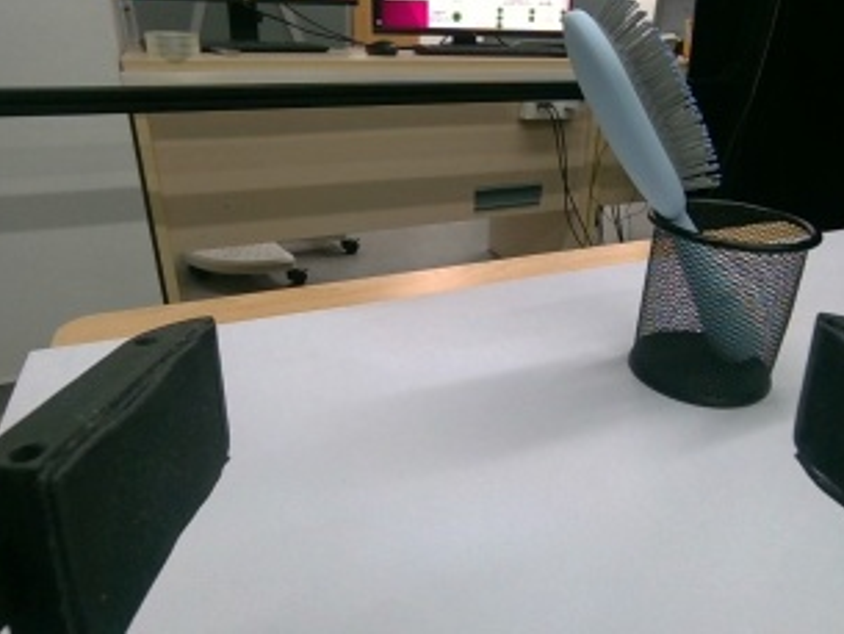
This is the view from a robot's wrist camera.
what depth is the cup @ (723, 269) at
12.0 inches.
Determine the length of the cup @ (723, 269).
Approximately 4.9 inches.
